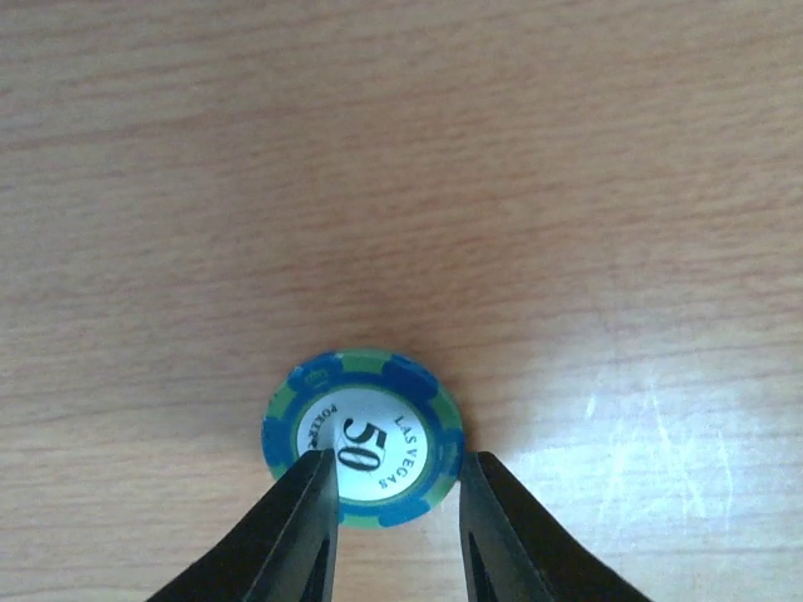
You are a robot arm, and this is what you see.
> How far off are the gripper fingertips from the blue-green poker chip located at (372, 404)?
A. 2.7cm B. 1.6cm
B
